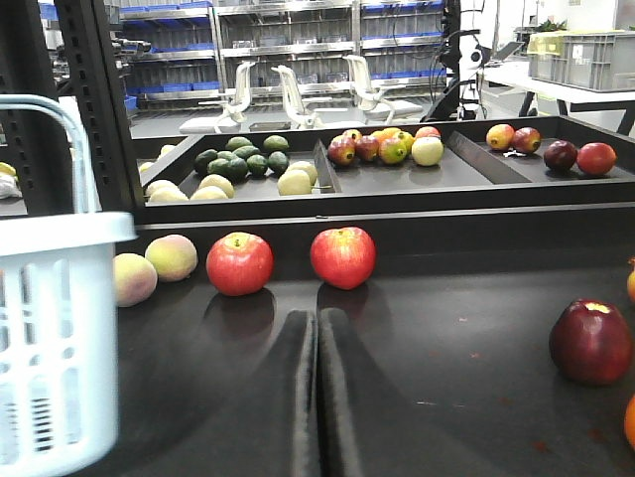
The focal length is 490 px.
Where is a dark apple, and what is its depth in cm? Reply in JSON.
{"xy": [561, 153], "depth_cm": 117.7}
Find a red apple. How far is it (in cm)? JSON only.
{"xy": [239, 265], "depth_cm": 69.7}
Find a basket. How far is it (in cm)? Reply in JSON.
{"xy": [58, 312], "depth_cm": 31.7}
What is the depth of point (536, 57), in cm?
240.8
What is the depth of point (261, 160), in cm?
133.3
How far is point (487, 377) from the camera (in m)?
0.531
